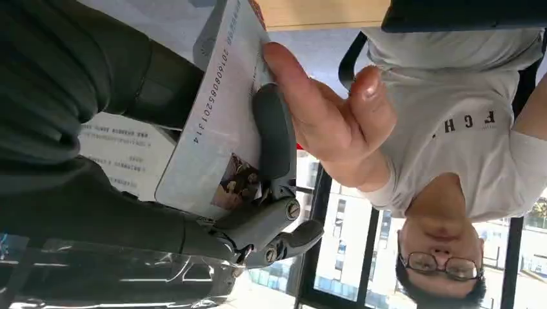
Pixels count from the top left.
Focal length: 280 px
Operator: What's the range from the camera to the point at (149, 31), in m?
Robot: 2.420
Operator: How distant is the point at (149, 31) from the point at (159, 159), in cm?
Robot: 141.6
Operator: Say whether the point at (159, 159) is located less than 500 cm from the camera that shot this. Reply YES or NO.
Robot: YES
